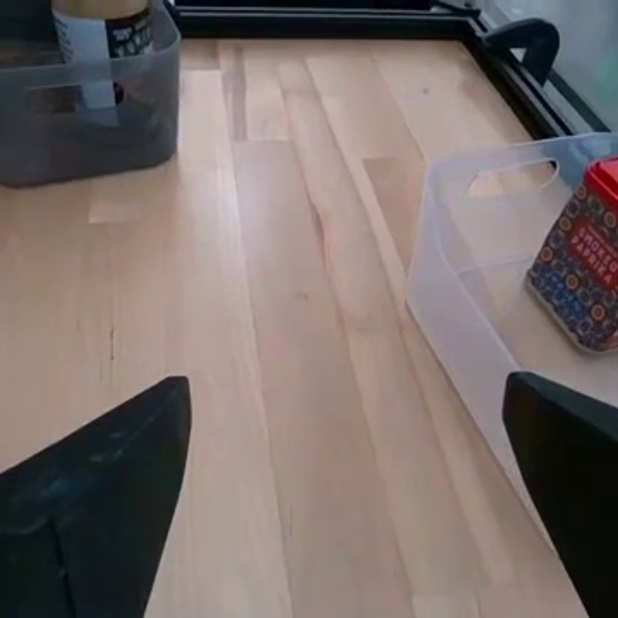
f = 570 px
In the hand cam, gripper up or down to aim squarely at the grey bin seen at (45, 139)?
up
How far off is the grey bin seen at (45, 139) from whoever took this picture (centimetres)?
33.7
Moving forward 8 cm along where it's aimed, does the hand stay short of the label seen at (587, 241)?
Yep
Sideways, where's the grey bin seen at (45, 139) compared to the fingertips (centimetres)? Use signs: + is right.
-16.3
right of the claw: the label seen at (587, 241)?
Yep
